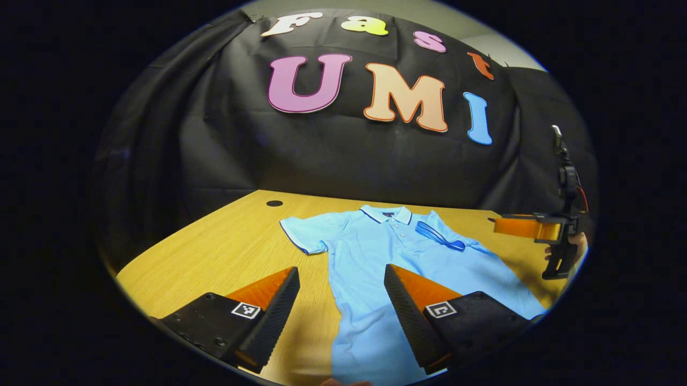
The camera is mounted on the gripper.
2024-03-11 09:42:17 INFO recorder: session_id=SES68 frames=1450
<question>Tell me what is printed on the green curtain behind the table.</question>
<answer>The curtain is black, with colourful letters on it.</answer>
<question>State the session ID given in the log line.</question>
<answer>SES68</answer>
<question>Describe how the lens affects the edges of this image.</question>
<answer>The view is a wide fisheye circle with black, empty corners around it.</answer>
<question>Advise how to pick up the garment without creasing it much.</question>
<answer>Grip it gently at both shoulders and lift it slowly so the fabric hangs straight.</answer>
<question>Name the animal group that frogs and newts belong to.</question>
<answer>Frogs and newts are amphibians.</answer>
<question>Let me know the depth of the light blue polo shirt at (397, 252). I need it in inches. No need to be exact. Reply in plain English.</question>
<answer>I'd say 11in.</answer>
